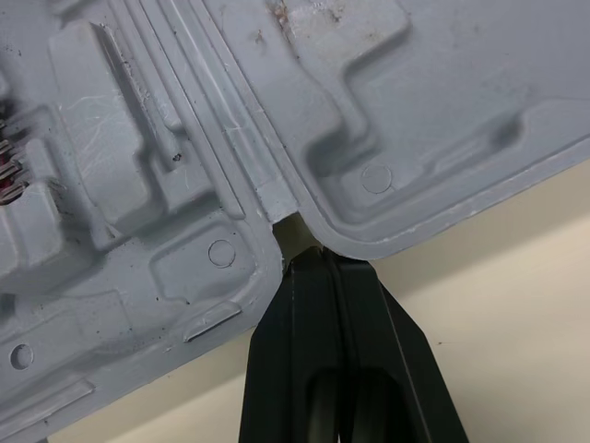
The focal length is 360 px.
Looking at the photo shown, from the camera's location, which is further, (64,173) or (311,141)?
(64,173)

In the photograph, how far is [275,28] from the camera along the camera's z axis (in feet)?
0.327

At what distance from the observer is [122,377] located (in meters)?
0.090

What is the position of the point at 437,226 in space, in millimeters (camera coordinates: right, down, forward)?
(32, 1, 79)

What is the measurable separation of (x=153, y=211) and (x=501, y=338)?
0.343 ft

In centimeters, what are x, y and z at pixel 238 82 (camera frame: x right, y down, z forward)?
(-1.5, -3.9, 9.8)

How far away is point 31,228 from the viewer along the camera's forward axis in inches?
4.04

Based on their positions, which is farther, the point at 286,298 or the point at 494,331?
the point at 494,331

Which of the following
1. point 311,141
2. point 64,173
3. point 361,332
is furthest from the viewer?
point 64,173

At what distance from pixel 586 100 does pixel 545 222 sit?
0.125 ft

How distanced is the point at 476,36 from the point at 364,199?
5.4cm

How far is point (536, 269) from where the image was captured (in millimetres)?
102

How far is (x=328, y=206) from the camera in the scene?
8.9cm

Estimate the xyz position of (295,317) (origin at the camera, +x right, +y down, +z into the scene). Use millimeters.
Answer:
(0, 17, 65)

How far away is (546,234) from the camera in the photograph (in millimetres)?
103

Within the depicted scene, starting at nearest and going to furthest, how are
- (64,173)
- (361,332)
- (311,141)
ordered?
1. (361,332)
2. (311,141)
3. (64,173)

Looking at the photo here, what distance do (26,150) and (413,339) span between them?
12.5 cm

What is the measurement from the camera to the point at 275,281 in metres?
0.085

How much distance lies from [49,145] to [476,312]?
0.464ft

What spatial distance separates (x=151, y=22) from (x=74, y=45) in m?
0.026

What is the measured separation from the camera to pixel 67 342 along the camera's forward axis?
4.21 inches

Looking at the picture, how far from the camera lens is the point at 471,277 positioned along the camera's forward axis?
0.105 meters

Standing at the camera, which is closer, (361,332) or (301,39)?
(361,332)
